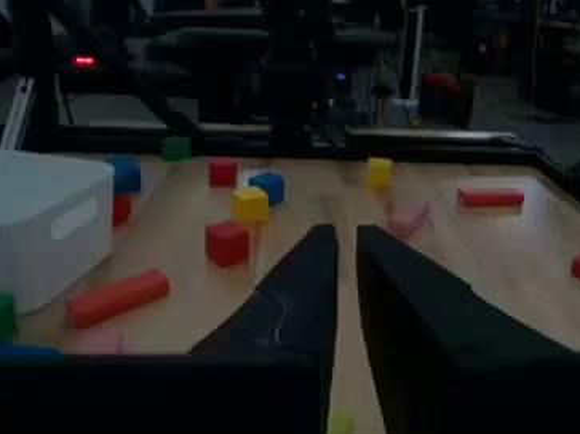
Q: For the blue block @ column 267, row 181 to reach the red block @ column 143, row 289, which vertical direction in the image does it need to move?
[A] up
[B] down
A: B
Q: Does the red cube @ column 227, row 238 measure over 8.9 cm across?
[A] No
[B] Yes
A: A
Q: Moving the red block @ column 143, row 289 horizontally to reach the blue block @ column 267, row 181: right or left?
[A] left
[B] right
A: B
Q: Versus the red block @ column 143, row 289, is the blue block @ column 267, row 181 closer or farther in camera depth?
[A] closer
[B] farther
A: B
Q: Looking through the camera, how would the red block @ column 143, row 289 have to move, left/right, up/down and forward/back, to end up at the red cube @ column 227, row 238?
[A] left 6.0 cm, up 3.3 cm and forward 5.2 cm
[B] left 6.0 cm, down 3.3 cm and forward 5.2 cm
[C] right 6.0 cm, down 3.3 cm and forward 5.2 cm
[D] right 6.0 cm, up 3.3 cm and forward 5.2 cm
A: D
